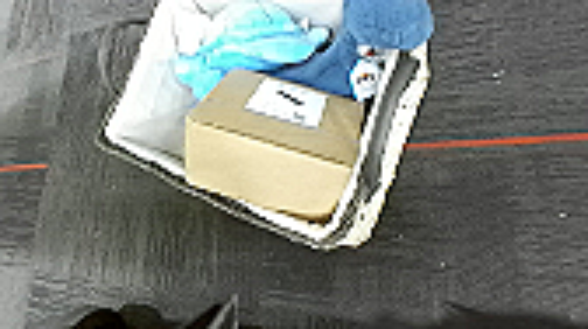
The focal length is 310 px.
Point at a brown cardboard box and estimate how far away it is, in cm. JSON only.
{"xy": [274, 162], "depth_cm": 28.6}
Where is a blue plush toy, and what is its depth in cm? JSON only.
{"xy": [386, 26], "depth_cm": 25.6}
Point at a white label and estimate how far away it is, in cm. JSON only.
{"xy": [281, 99], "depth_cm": 34.3}
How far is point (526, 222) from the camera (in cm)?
37.2
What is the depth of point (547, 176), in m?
0.372
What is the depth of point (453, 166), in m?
0.415
